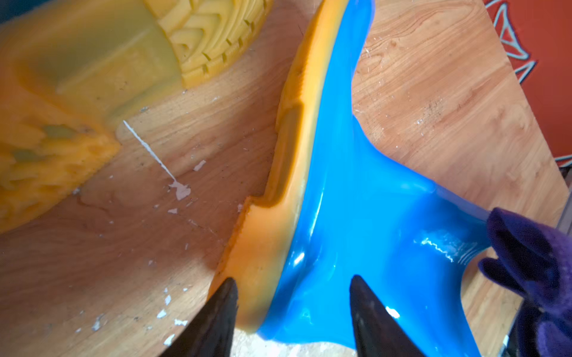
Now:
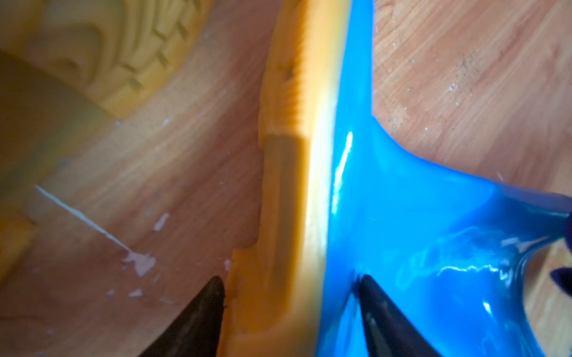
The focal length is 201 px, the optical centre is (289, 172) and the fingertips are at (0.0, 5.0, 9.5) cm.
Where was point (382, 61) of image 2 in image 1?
[369, 92]
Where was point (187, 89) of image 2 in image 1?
[233, 80]
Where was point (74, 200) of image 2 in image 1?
[145, 136]
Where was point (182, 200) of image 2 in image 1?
[216, 154]
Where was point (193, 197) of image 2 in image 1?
[224, 153]
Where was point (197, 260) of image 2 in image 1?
[219, 199]
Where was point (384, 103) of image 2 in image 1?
[367, 121]
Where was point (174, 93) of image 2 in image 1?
[224, 81]
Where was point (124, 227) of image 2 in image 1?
[174, 162]
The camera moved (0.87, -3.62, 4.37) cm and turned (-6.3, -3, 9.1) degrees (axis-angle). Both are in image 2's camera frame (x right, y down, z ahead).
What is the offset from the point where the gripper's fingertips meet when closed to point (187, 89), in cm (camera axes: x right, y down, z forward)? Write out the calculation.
In image 1: (233, 80)
Lens distortion: small
Without the rotation = (233, 80) rotated by (6.3, 3, -9.1) degrees = (225, 63)
Parallax in x = 225 - 187 = 38 px
Pixels from centre = 225 - 289 = -64 px
Depth = (focal length · move right - pixels from centre · move ahead) / parallax = (201 · 0.87 - (-64) · 4.37) / 38 = (174.87 - (-279.68)) / 38 = 454.55 / 38 = 12.0 cm
Right of the camera ≈ -6.1 cm
Down from the camera ≈ -4.7 cm
From the fingertips = (right, down, depth) - fingertips = (-6.1, -4.7, 12.0) - (0.0, 5.0, 9.5) = (-6.1, -9.7, 2.5) cm
Between the fingers? no
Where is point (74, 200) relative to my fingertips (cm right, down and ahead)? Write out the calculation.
In image 1: (145, 136)
Lens distortion: small
Without the rotation = (145, 136) rotated by (6.3, 3, -9.1) degrees = (152, 137)
Parallax in x = 152 - 74 = 78 px
Pixels from centre = 152 - 289 = -137 px
Depth = (focal length · move right - pixels from centre · move ahead) / parallax = (201 · 0.87 - (-137) · 4.37) / 78 = (174.87 - (-598.69)) / 78 = 773.56 / 78 = 9.9 cm
Right of the camera = (x - centre x) · depth / focal length = (74 - 289) · 9.9 / 201 = -10.6 cm
Down from the camera = (y - centre y) · depth / focal length = (200 - 172) · 9.9 / 201 = 1.4 cm
From the fingertips = (right, down, depth) - fingertips = (-10.6, 1.4, 9.9) - (0.0, 5.0, 9.5) = (-10.6, -3.6, 0.4) cm
Between the fingers? no
